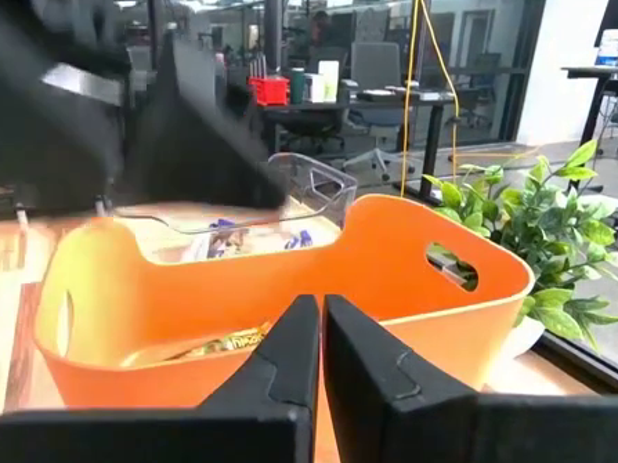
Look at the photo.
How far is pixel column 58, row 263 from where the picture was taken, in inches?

10.1 in

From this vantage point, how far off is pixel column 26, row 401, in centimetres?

30.7 cm

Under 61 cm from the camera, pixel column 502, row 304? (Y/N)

Y

